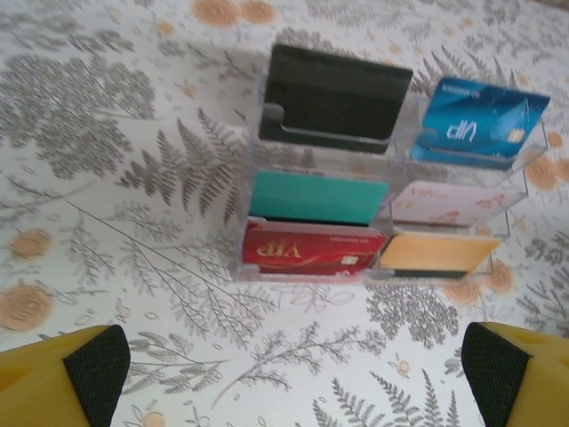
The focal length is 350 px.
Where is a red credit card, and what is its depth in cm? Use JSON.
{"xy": [283, 248], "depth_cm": 22.2}
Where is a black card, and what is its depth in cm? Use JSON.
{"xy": [339, 97], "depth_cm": 20.0}
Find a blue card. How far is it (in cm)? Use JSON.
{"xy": [478, 124], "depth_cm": 22.7}
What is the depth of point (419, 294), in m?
0.278
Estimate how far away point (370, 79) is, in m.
0.198
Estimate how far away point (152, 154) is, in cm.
25.9
